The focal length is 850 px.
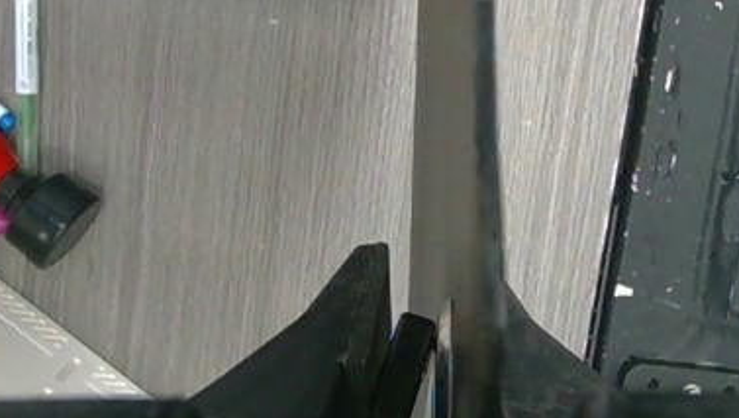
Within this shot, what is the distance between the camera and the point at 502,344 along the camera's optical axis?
0.095 meters

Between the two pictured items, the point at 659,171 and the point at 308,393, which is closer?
the point at 308,393

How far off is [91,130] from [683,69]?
28.7 centimetres

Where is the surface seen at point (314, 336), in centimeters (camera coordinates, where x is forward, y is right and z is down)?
(10.2, -0.6, 1.5)

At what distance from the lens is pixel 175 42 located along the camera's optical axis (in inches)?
15.83

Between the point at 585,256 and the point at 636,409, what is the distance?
1.306ft

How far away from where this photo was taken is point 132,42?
40.2 centimetres

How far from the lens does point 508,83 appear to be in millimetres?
406

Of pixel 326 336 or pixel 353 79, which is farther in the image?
pixel 353 79

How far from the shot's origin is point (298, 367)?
91 millimetres

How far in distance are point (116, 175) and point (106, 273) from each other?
48mm

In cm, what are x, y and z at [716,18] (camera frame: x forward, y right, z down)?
(39.8, 17.0, -9.3)

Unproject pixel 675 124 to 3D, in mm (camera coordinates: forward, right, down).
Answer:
(407, 151, -42)

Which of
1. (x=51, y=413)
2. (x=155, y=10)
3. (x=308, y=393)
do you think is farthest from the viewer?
(x=155, y=10)

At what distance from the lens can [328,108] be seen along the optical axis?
1.337 ft

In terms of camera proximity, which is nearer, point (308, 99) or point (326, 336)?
point (326, 336)

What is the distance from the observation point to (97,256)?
0.421m

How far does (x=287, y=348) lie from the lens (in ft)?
0.322

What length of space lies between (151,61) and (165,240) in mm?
86

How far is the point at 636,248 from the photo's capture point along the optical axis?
41.8 cm

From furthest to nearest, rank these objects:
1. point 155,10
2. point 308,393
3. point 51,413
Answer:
point 155,10 → point 308,393 → point 51,413

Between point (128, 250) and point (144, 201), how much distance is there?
0.025 metres

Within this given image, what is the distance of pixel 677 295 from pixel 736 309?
0.102ft
